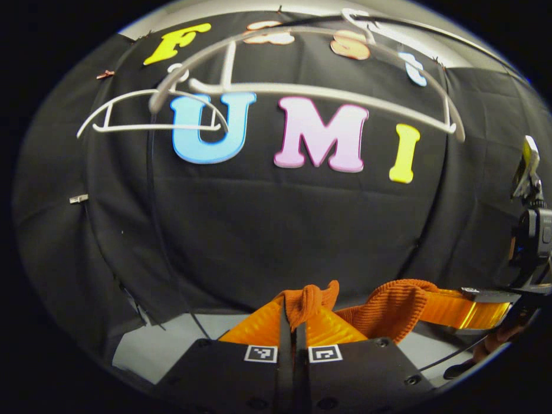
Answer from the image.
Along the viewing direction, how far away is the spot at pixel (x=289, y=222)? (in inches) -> about 27.5 inches
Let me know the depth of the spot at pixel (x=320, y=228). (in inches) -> about 28.3 inches
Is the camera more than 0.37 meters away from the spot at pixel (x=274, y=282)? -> yes
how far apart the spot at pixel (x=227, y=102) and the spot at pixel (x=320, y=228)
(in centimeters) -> about 65.1 centimeters
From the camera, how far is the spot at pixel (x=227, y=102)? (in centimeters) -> about 56.7 centimeters
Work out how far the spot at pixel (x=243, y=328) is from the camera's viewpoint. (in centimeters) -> about 8.2 centimeters
